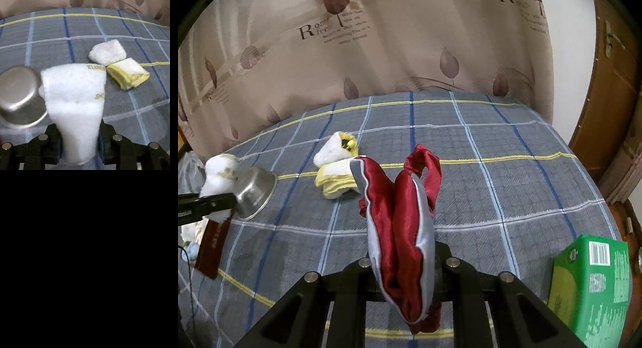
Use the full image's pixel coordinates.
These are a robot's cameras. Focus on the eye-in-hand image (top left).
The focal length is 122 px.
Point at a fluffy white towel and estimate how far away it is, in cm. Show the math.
Location: (74, 95)
Edges: (48, 114), (102, 114)
Span in the image = 102 - 48 = 54 px
Physical span ≈ 4.1 cm
Distance from the camera = focal length · physical span / span in the image = 122 · 4.1 / 54 = 9.3 cm
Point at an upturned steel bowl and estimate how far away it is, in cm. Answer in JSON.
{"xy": [18, 95], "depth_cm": 17.3}
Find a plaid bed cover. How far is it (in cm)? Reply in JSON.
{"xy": [142, 33], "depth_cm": 36.6}
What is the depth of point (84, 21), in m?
0.35
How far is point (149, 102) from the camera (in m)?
0.23
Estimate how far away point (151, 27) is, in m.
0.41
